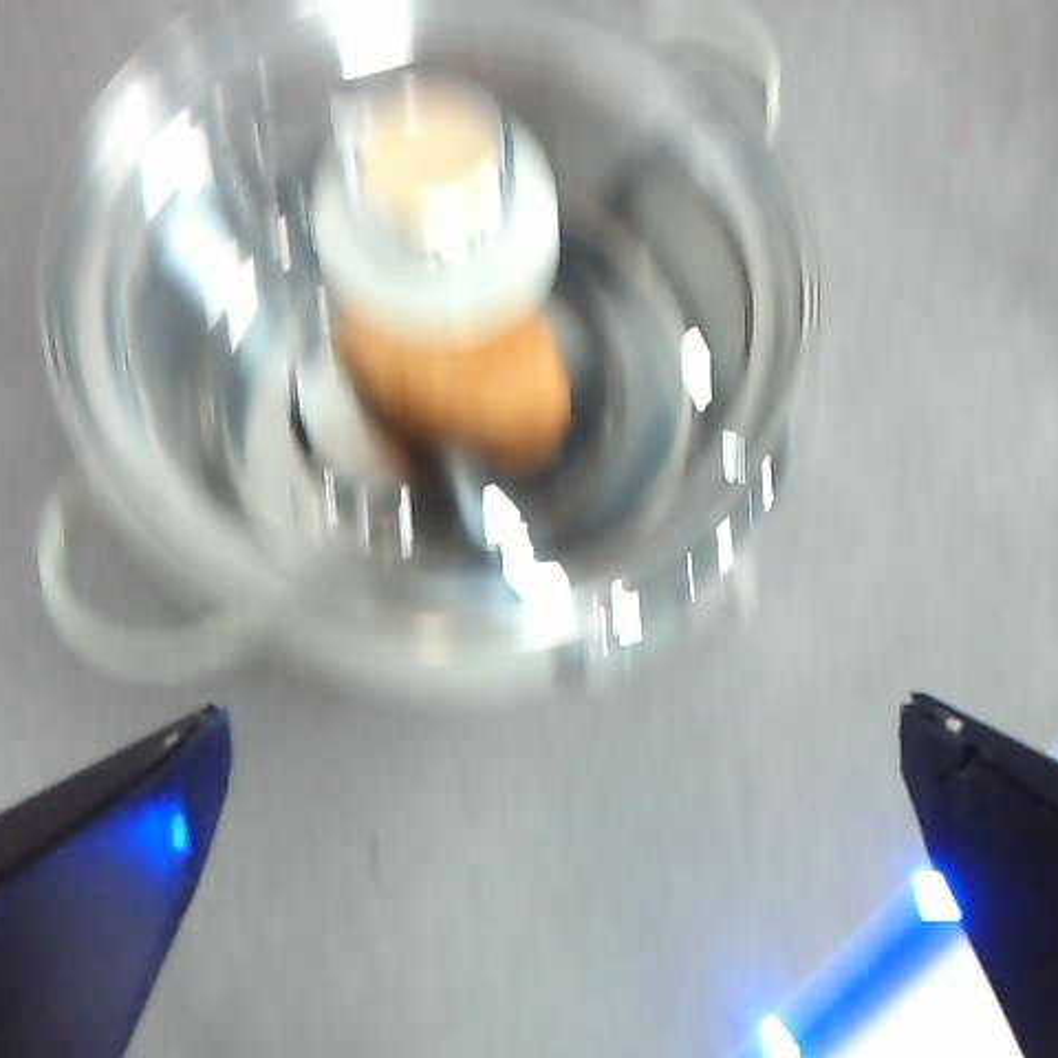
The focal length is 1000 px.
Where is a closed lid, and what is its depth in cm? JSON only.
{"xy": [673, 331], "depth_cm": 41.5}
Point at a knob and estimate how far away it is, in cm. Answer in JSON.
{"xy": [435, 203], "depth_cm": 26.1}
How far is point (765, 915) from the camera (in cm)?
8.0
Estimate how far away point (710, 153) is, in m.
0.350
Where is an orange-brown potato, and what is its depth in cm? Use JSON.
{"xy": [466, 386], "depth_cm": 35.3}
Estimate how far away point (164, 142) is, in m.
0.328
